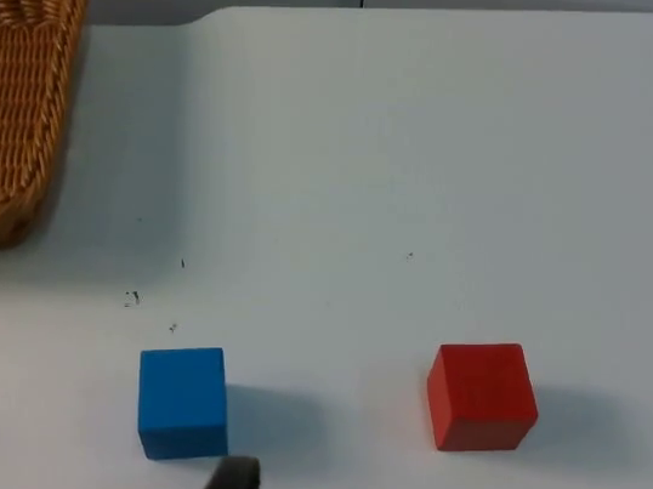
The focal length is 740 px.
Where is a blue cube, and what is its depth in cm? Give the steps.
Position in the image: (183, 411)
Opposite edges: (179, 349), (184, 457)
Apparent span = sqrt((184 - 179)**2 + (457 - 349)**2) = 108 px
True span ~ 6.6 cm
Depth = focal length * true span / apparent span = 740 * 6.6 / 108 = 45.2 cm
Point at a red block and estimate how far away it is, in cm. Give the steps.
Position in the image: (480, 391)
Opposite edges: (481, 345), (483, 450)
Apparent span = sqrt((483 - 481)**2 + (450 - 345)**2) = 105 px
True span ~ 6.5 cm
Depth = focal length * true span / apparent span = 740 * 6.5 / 105 = 45.8 cm
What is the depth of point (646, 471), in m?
0.452
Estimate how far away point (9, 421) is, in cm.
46.4
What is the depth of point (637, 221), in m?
0.560
